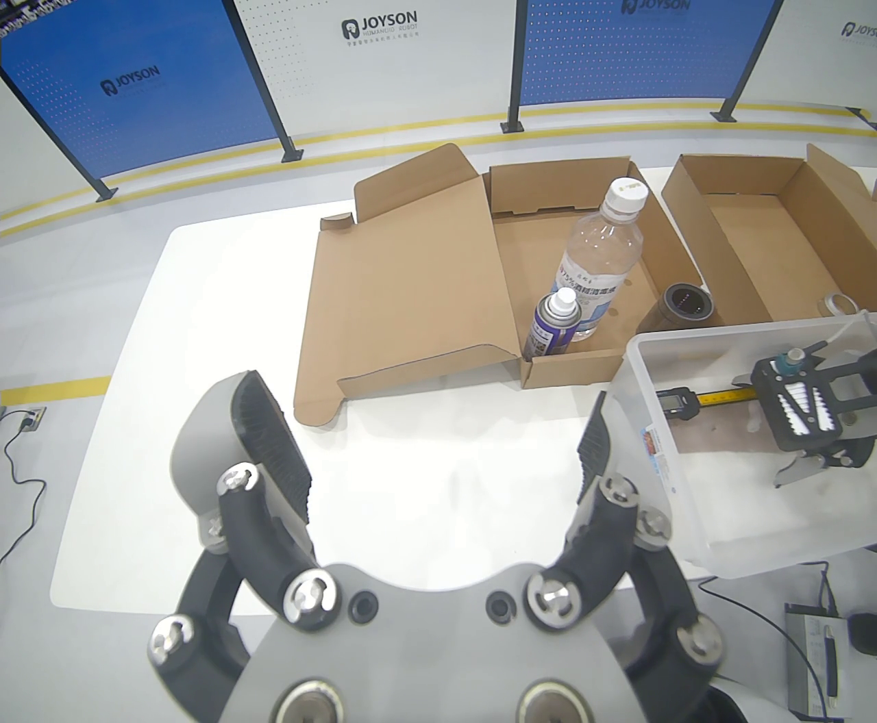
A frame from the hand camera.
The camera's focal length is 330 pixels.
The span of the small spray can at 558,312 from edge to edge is 4.1 centimetres.
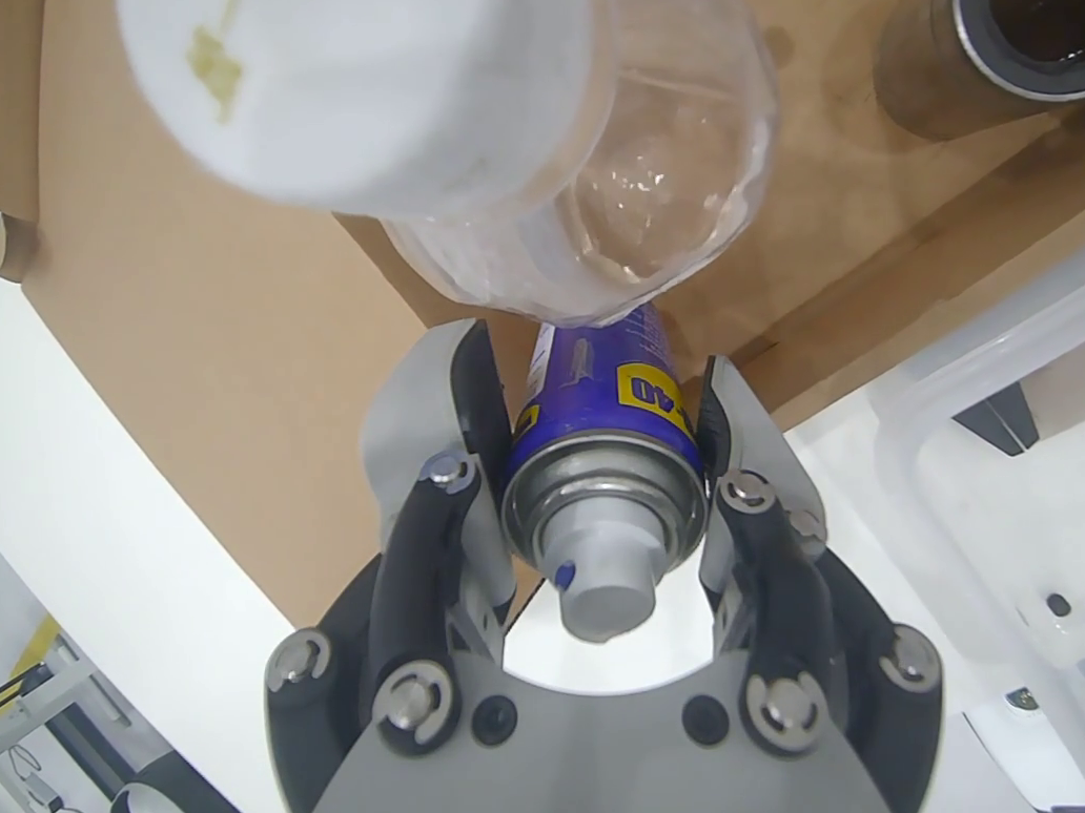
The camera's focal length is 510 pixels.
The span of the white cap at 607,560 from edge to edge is 2.3 centimetres.
